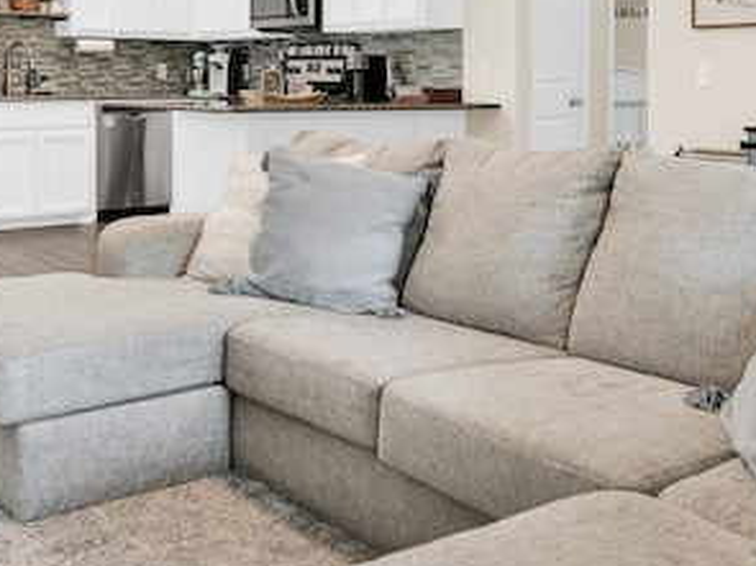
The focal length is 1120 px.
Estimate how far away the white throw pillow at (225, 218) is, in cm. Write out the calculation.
Edges: (260, 155), (210, 282)
True span ~ 40.8 cm
Apparent span = sqrt((260 - 210)**2 + (282 - 155)**2) = 136 px
Depth = focal length * true span / apparent span = 1120 * 40.8 / 136 = 336.0 cm
